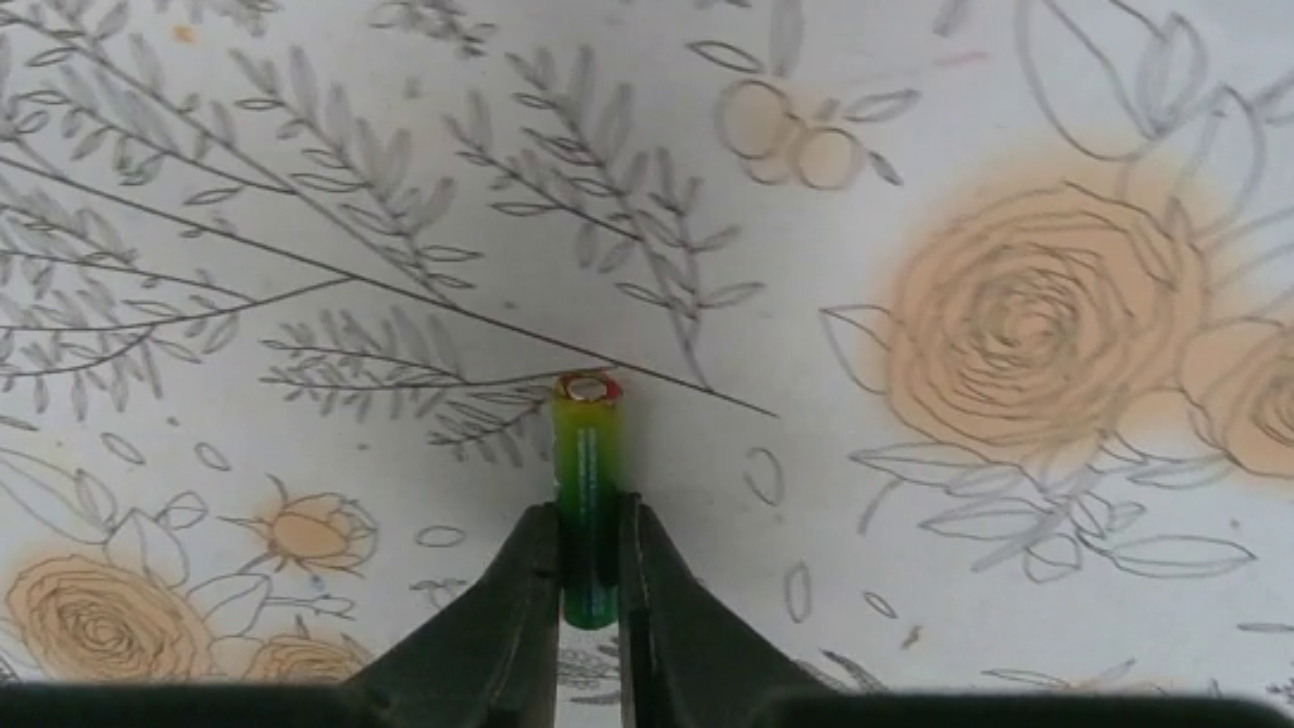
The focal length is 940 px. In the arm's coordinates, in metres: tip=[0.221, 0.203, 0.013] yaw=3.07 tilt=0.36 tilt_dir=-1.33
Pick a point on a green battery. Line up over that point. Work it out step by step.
Green battery: at (586, 396)
Where the gripper would land: (591, 525)
Offset right in the picture ≈ -0.001 m
Offset up in the picture ≈ 0.025 m
Picture right, in the arm's axes = (cos(yaw), sin(yaw)) = (cos(3.07), sin(3.07)) = (-0.997, 0.072)
Picture up, in the arm's axes = (-sin(yaw), cos(yaw)) = (-0.072, -0.997)
Move = offset right · picture right + offset up · picture up = -0.001 · (-0.997, 0.072) + 0.025 · (-0.072, -0.997) = (-0.001, -0.025) m
Target = tip + move = (0.221, 0.203) + (-0.001, -0.025) = (0.220, 0.178) m
Distance to move = √((-0.001)² + (-0.025)²) = 0.025 m
Lined up to begin with (within 0.02 m)? 0.025 ≥ 0.02, so no
